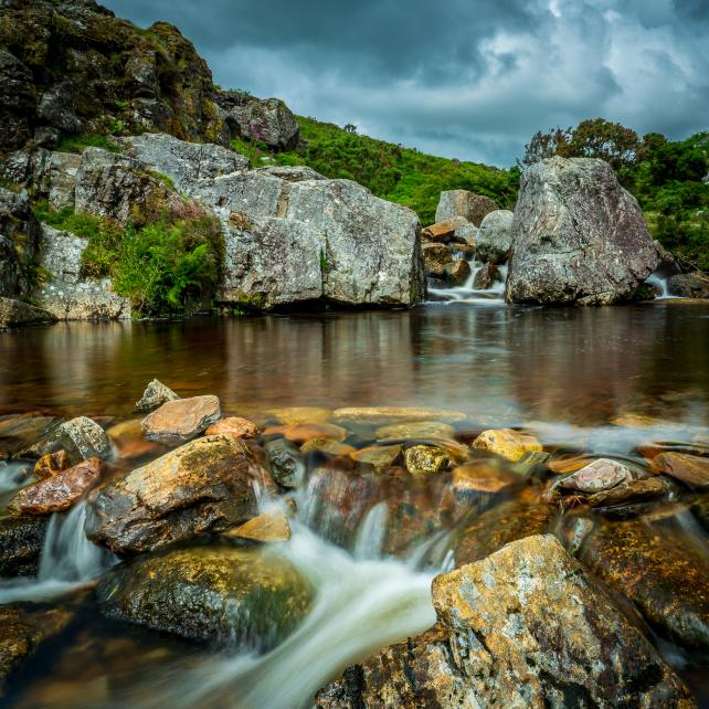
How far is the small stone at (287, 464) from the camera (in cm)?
346.9
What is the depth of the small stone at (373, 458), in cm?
347.3
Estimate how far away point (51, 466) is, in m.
3.510
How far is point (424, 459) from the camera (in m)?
3.299
